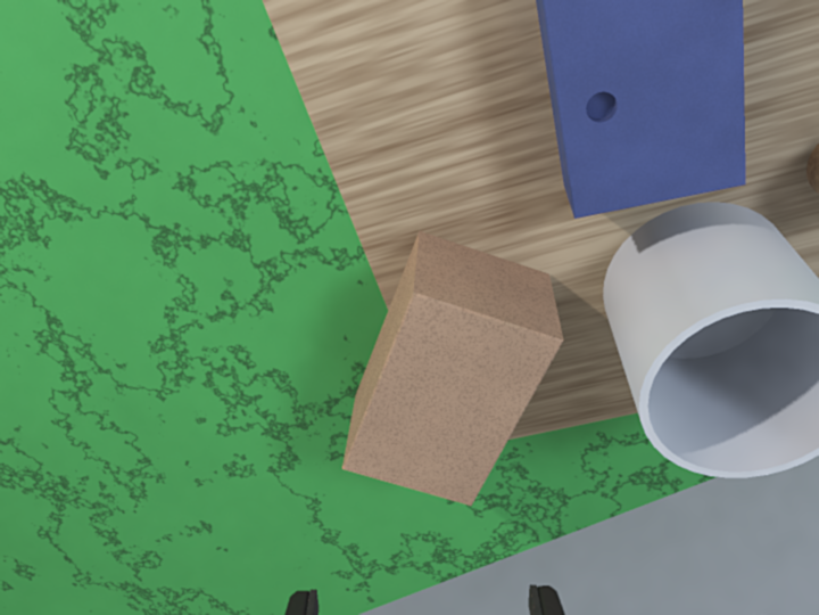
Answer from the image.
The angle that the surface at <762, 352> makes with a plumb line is 0°.
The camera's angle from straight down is 32°.
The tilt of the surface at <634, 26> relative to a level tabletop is 0°.
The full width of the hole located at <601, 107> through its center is 1 centimetre.
